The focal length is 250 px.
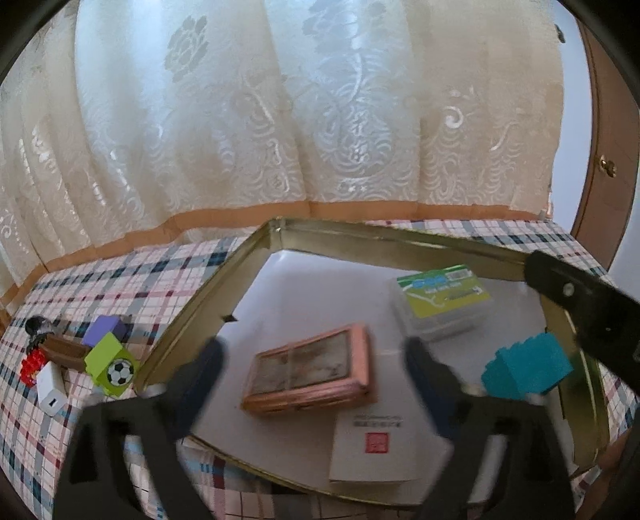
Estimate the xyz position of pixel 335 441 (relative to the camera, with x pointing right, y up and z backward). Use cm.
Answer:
(1.1, -7.8, -9.4)

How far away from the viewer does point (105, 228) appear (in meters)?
0.275

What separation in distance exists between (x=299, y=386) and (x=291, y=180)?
0.782ft

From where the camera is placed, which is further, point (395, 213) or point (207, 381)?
point (395, 213)

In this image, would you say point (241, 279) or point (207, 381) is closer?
point (207, 381)

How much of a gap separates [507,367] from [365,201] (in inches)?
10.01

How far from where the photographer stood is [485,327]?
0.163m

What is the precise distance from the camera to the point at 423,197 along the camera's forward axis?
303 mm

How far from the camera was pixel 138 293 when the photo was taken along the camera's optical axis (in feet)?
0.768

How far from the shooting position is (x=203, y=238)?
0.321m

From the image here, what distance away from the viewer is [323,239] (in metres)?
0.236

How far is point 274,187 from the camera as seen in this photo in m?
0.284

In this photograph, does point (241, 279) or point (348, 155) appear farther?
point (348, 155)

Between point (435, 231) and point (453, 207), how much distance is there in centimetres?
6.2

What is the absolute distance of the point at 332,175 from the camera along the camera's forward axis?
0.921ft

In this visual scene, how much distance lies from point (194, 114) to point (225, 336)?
251 millimetres

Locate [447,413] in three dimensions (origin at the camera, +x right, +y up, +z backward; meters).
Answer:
(0.044, -0.046, -0.062)

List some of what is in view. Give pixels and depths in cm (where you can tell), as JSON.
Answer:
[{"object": "white card", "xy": [374, 448], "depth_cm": 8.9}, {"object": "red brick", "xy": [30, 366]}, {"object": "gold tin tray", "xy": [192, 316], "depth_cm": 15.1}, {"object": "white charger", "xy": [50, 390]}, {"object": "plaid tablecloth", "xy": [120, 280], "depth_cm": 25.7}, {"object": "pink-framed box", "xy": [310, 374], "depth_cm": 11.4}]
